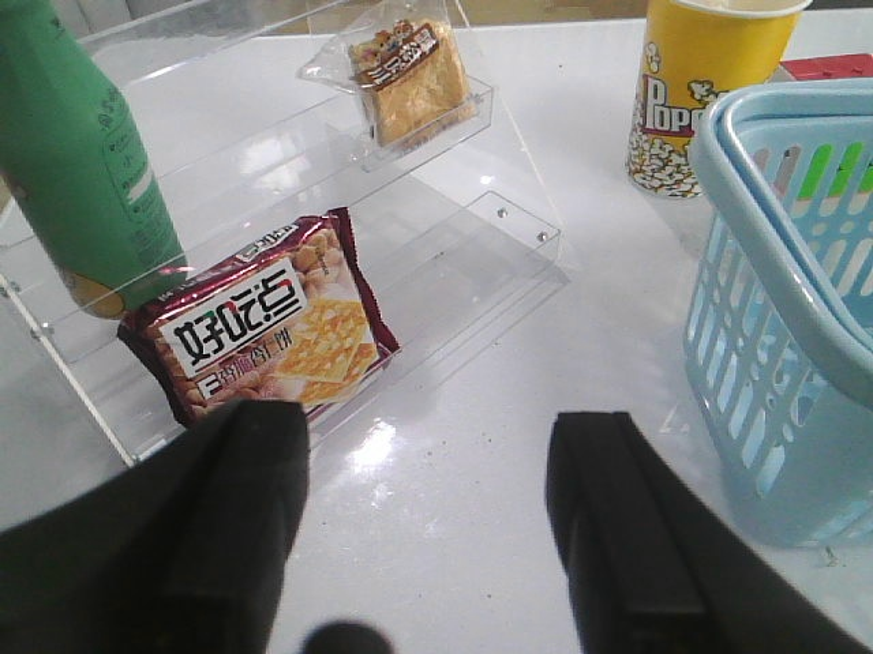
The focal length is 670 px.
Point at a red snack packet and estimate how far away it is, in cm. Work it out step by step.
Location: (280, 323)
Edge pixels: (168, 396), (366, 283)
Size in the image = √((366 − 168)² + (396 − 283)²) = 228 px
Real size ≈ 13.6 cm
Depth = focal length × real size ÷ size in the image = 670 × 13.6 ÷ 228 = 40.0 cm
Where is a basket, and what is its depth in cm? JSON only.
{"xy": [780, 316], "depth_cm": 28.6}
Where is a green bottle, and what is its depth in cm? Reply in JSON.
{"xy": [74, 162], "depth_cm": 31.1}
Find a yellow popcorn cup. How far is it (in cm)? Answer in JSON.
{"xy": [707, 48], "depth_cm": 49.9}
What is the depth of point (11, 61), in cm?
28.4
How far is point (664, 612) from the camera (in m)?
0.071
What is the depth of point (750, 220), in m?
0.310
